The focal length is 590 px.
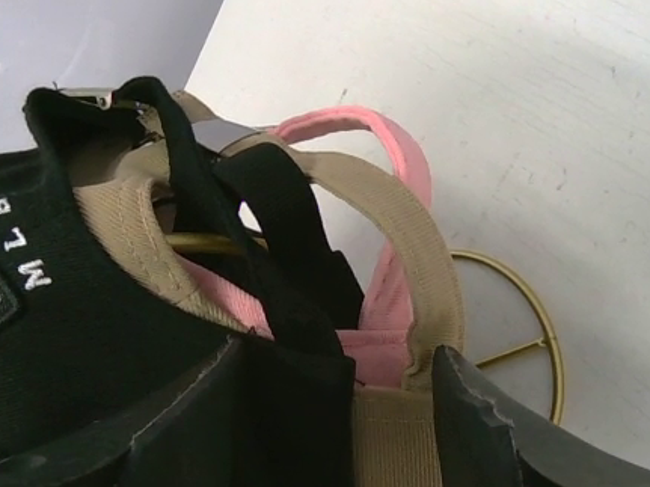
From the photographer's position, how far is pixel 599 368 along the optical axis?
0.263 m

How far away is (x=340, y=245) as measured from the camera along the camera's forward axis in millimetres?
403

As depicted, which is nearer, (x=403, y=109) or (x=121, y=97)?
(x=121, y=97)

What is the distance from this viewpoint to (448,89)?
35.6 centimetres

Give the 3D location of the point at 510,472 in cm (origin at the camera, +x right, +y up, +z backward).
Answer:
(2.3, -2.9, -7.1)

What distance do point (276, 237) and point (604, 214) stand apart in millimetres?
180

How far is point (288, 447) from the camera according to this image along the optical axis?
143mm

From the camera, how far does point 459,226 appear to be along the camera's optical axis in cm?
33.4

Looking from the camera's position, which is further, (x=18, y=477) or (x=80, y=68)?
(x=80, y=68)

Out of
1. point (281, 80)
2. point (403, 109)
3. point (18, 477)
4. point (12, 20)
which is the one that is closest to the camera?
point (18, 477)

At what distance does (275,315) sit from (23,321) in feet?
0.196

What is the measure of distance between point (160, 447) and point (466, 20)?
332mm

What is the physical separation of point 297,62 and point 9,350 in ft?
1.215

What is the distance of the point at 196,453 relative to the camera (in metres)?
0.102

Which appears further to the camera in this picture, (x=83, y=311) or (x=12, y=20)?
(x=12, y=20)

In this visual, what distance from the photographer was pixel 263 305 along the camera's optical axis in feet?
0.501

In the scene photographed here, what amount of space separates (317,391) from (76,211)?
77 millimetres

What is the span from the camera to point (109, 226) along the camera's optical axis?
155mm

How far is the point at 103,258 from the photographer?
0.151 m

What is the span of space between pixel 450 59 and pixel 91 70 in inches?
15.48

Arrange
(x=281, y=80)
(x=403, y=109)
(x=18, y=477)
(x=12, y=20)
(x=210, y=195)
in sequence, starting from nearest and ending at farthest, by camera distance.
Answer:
(x=18, y=477)
(x=210, y=195)
(x=403, y=109)
(x=281, y=80)
(x=12, y=20)

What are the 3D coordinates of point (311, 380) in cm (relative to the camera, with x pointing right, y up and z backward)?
(-0.3, -3.4, -14.4)

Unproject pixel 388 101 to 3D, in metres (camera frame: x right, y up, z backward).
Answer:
(0.042, 0.092, -0.391)
